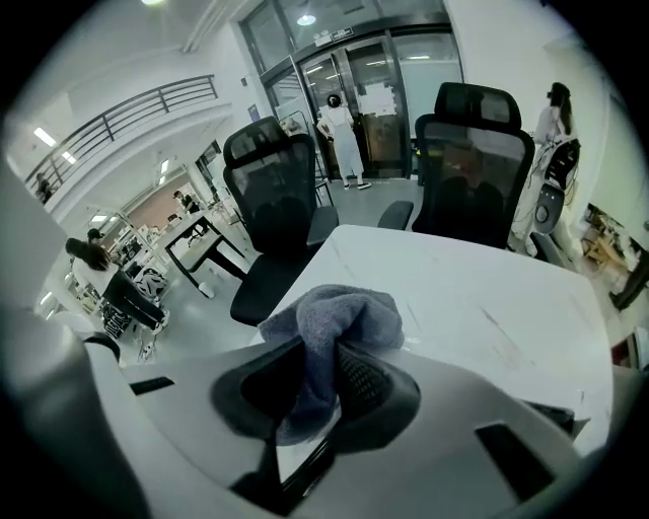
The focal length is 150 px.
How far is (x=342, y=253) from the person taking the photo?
0.32 meters

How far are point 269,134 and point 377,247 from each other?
68.6 centimetres

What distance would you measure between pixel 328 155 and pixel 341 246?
3.24 metres

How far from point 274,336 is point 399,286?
0.20 metres

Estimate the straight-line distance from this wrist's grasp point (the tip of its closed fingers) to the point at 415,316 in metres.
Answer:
0.17

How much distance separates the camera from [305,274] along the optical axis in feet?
1.00

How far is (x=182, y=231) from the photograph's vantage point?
1.19m

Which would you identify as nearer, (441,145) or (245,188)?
(441,145)

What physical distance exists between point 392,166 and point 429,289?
9.680 feet

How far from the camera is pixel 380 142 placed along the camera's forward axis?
210.4cm

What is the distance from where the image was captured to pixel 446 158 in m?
0.45

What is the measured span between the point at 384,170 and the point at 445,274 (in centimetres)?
295.9

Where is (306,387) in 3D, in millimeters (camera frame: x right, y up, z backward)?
(-11, -91, -94)

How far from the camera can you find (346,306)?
0.10m

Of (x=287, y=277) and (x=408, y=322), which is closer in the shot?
(x=408, y=322)

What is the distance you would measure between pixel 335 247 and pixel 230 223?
1978 mm

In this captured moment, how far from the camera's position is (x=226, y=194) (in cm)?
444.2

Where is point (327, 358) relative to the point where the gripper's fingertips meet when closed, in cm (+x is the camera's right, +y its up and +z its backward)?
(1.1, -0.8, 1.7)

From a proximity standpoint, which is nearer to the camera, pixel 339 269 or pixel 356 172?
pixel 339 269

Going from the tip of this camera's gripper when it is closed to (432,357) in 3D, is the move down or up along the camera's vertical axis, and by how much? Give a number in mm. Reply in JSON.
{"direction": "down", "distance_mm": 64}

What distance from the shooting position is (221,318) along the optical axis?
1260mm

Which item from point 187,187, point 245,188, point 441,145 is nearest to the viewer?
point 441,145

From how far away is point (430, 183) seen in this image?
1.787 ft

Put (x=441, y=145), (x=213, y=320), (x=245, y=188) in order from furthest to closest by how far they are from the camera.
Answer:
(x=213, y=320) → (x=245, y=188) → (x=441, y=145)

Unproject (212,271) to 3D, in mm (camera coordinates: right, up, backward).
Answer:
(-1500, -104, -1854)

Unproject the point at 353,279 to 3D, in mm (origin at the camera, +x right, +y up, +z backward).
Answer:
(56, -28, -266)

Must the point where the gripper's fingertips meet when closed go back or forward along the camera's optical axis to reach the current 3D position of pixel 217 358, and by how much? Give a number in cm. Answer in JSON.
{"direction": "back", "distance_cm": 4.8}
